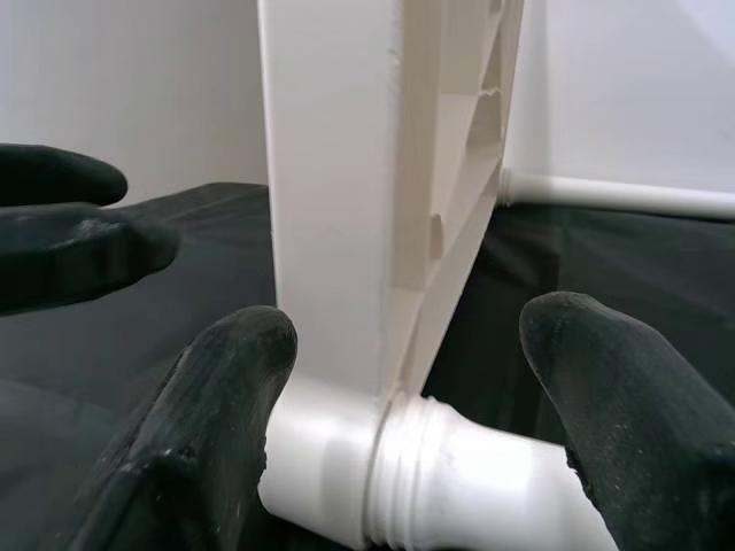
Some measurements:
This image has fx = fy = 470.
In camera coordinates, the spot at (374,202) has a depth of 122 millimetres.
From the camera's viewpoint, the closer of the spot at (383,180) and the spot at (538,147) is the spot at (383,180).
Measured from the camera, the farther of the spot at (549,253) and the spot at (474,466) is the spot at (549,253).
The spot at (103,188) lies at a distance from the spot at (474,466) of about 183 millimetres.
